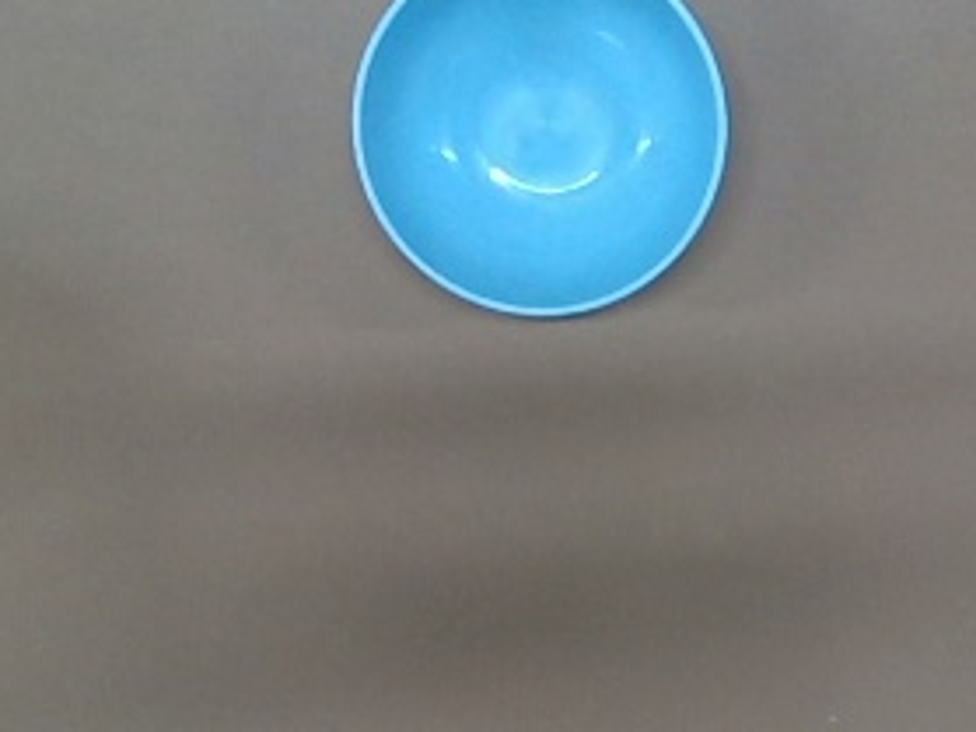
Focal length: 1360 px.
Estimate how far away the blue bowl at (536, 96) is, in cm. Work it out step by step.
Real span ≈ 13.6 cm
Edges: (355, 124), (725, 124)
Span in pixels = 725 − 355 = 370 px
Depth = focal length × real span ÷ span in pixels = 1360 × 13.6 ÷ 370 = 50.0 cm
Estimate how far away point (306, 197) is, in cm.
54.7
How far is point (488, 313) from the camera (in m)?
0.560
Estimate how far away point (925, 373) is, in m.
0.566
